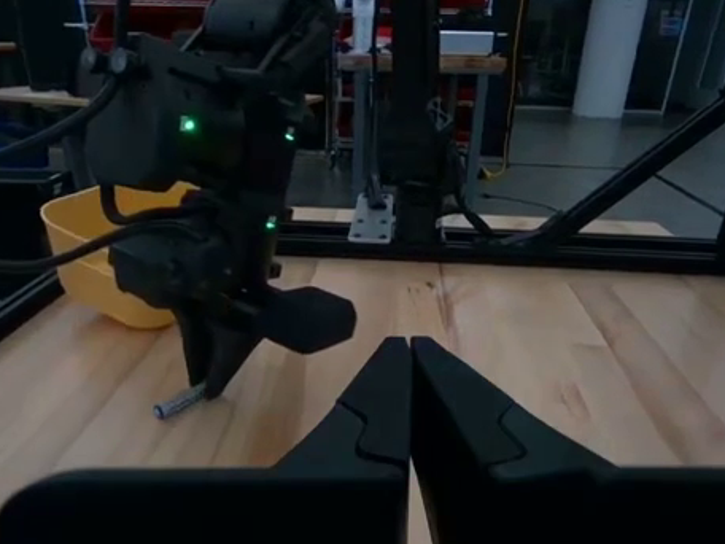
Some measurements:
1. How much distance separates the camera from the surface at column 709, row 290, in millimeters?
I'd estimate 560mm.
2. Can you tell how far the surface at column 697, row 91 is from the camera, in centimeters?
Close to 499.4cm.
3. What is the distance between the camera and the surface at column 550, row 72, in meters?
Depth: 5.008m.
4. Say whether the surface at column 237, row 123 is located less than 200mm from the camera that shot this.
No
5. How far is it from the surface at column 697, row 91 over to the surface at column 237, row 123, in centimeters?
About 599.7cm apart.
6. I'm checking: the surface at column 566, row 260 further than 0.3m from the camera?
Yes
